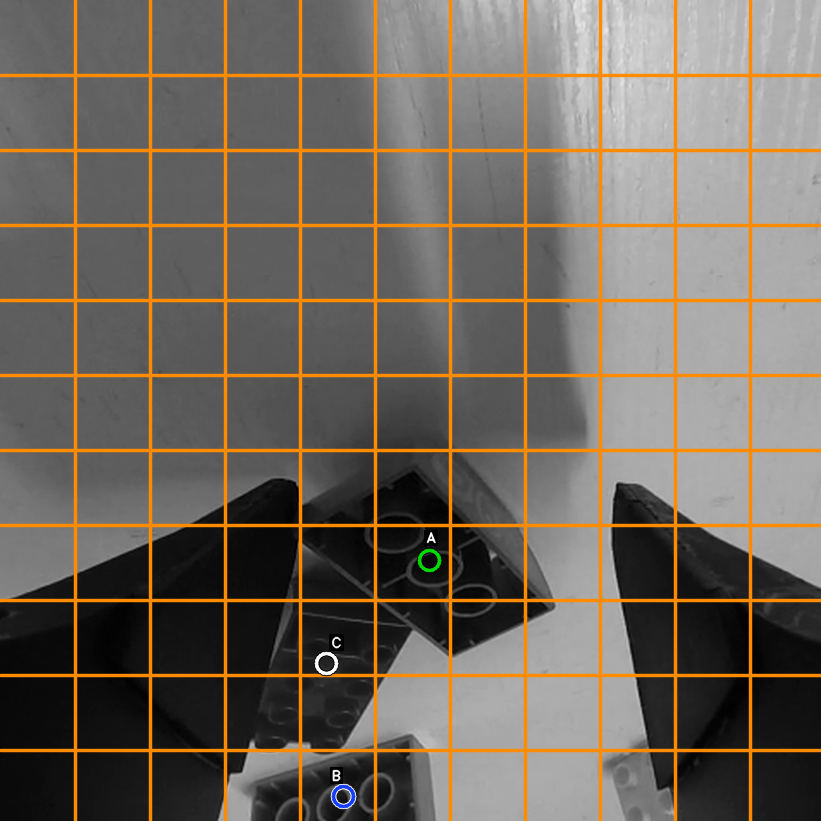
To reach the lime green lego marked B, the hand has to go left.
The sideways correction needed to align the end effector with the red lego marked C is 3cm left.
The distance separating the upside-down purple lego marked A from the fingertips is 2cm.
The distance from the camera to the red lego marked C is 18cm.
